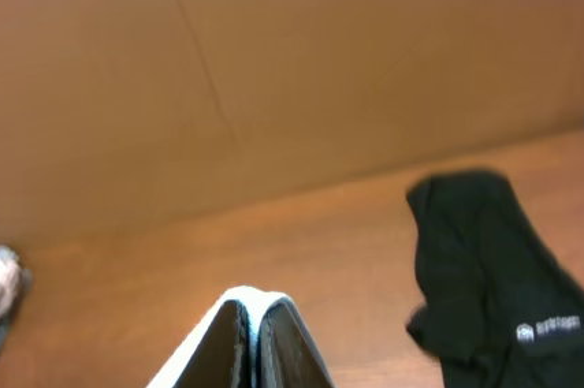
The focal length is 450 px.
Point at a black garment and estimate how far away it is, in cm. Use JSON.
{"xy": [534, 350], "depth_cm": 55.9}
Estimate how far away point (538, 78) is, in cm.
75.8
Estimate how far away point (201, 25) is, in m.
0.661
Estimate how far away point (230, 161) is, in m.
0.860
